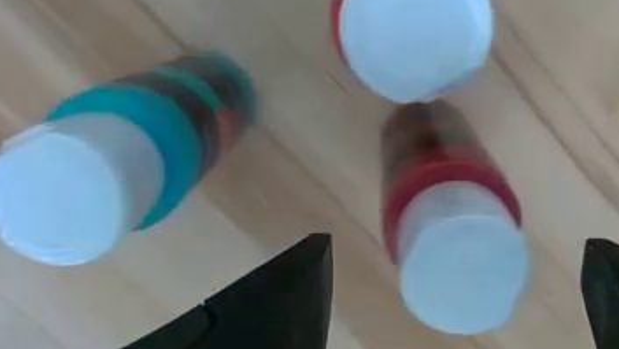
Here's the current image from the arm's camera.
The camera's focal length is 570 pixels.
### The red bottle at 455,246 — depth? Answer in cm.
10.8 centimeters

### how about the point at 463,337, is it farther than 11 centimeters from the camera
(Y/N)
Y

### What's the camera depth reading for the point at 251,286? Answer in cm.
8.4 centimeters

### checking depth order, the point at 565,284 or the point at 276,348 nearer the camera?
the point at 276,348

